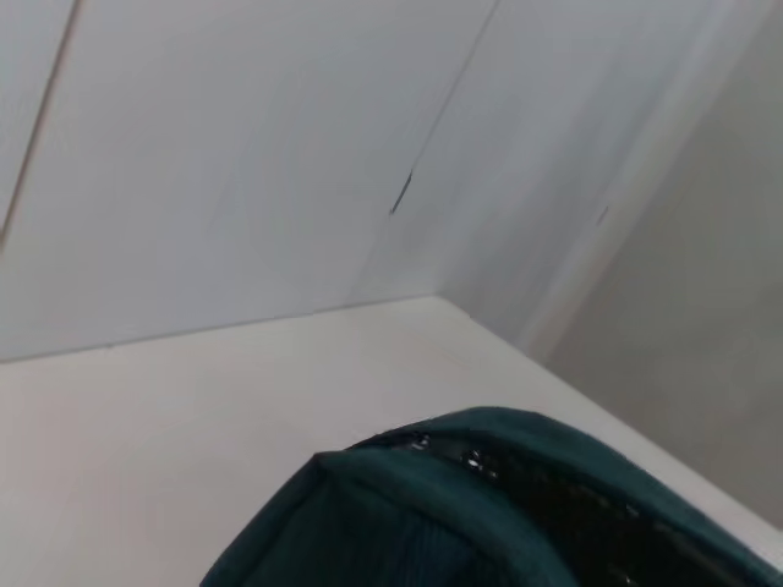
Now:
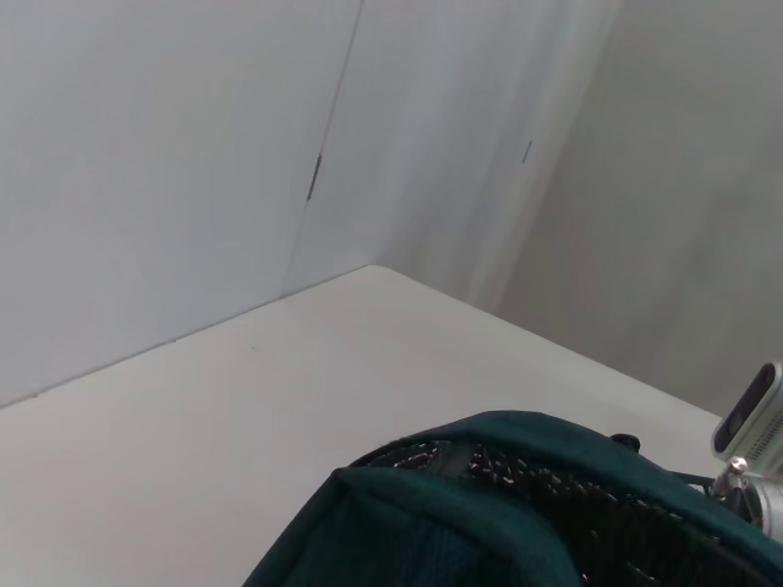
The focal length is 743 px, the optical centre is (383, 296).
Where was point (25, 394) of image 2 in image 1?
[100, 343]
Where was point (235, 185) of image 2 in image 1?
[328, 187]
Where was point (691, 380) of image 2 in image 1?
[728, 477]
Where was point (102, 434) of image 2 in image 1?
[162, 395]
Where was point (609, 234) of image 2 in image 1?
[669, 313]
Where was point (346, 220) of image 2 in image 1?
[420, 245]
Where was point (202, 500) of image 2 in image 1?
[245, 476]
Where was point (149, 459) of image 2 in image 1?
[202, 427]
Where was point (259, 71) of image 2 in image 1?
[374, 85]
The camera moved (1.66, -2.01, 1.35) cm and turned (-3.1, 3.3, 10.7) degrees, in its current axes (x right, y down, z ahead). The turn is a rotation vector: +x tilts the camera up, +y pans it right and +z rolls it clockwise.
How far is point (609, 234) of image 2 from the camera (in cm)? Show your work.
Same point in image 1: (669, 313)
Lens distortion: small
With the camera's turn undone = (669, 313) rotated by (3.1, -3.3, -10.7) degrees = (616, 225)
Parallax in y = 225 - 234 = -9 px, too small to triangulate
Depth ≈ 148.9 cm
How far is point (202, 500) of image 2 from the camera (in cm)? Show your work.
Same point in image 1: (245, 476)
Lens distortion: small
With the camera's turn undone = (245, 476) rotated by (3.1, -3.3, -10.7) degrees = (235, 462)
Parallax in y = 462 - 500 = -38 px
Pixels from centre = 462 - 296 = 166 px
Depth = (focal length × move down - pixels from centre × move ahead) / parallax = (743 × (-2.01) - 166 × 1.35) / (-38) = (-1493.43 - 224.1) / (-38) = -1717.53 / (-38) = 45.2 cm
